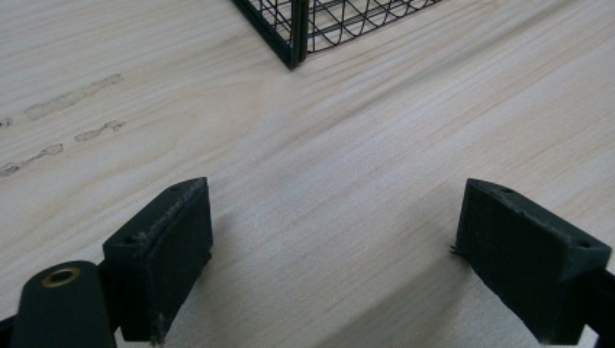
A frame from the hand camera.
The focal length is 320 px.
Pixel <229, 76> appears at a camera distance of 7.7 inches.
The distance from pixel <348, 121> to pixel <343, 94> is 0.8 inches.
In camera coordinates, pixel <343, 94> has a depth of 7.4 inches.
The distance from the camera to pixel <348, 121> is 7.1 inches.
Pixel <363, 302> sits 5.2 inches from the camera.
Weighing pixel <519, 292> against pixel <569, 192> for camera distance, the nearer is pixel <519, 292>.
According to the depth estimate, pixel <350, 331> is 5.0 inches from the camera.
